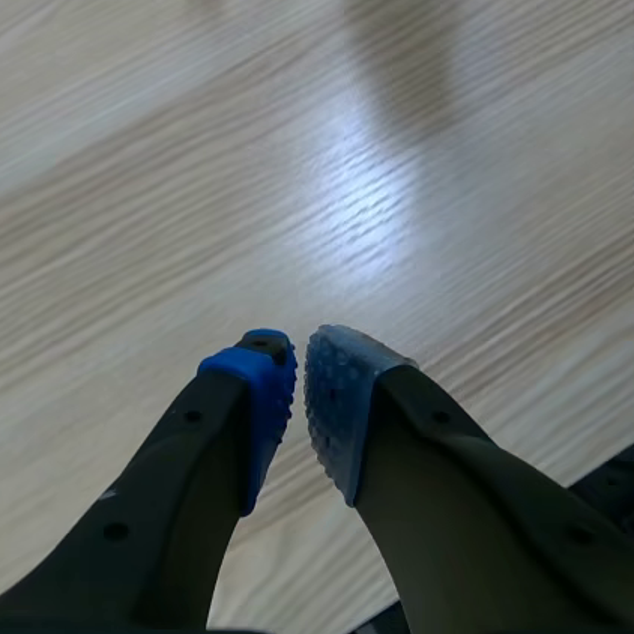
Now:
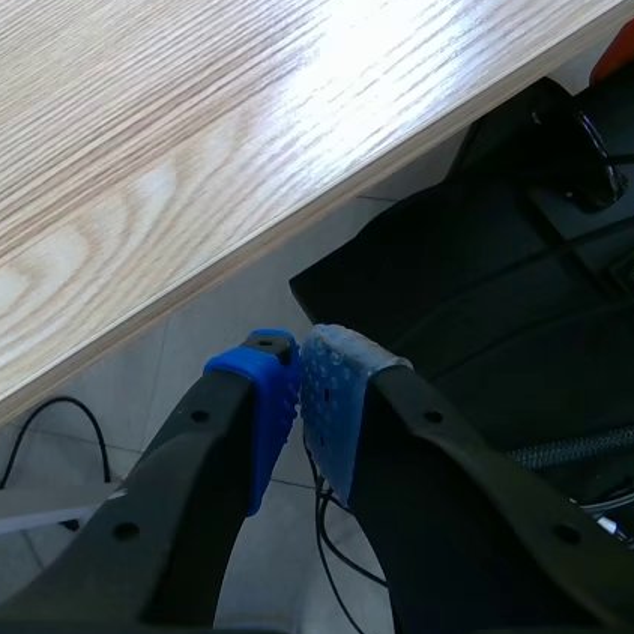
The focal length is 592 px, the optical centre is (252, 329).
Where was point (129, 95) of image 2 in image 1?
hidden
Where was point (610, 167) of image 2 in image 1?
hidden
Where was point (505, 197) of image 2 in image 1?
hidden
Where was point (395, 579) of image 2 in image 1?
on the gripper
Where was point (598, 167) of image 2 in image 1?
hidden
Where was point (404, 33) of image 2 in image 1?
hidden
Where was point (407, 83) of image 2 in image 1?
hidden
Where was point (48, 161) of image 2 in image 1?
hidden
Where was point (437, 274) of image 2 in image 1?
hidden
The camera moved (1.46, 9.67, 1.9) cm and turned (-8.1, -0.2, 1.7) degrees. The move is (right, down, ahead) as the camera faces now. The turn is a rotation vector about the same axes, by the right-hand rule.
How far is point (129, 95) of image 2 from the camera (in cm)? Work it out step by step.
Same point in image 1: hidden, so can't triangulate
Estimated depth ≈ 17.7 cm
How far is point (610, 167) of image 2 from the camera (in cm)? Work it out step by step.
Same point in image 1: hidden, so can't triangulate
Estimated depth ≈ 36.1 cm
